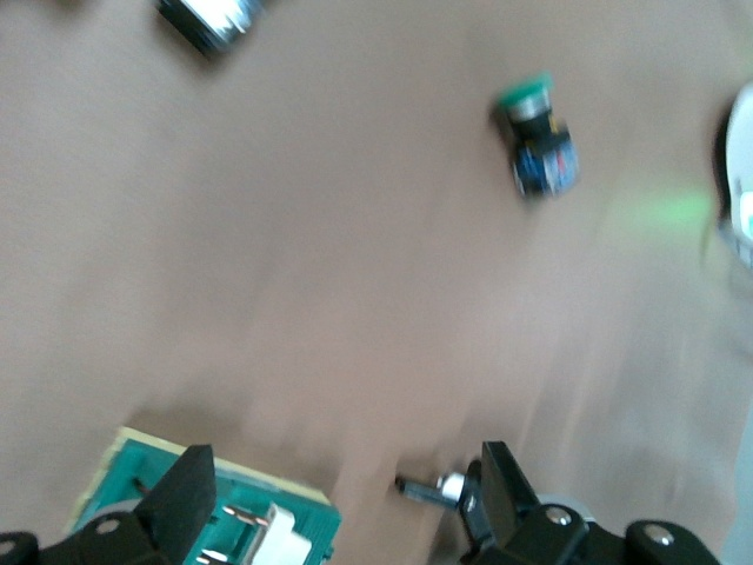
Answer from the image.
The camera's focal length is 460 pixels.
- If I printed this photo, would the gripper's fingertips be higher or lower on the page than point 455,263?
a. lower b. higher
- a
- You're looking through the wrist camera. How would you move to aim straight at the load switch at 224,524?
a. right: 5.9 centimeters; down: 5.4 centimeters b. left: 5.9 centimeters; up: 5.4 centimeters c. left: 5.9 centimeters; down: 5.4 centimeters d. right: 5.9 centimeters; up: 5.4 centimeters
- c
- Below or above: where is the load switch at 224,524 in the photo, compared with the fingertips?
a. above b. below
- b
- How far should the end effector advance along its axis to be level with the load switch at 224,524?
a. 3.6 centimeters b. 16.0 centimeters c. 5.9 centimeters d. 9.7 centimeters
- a
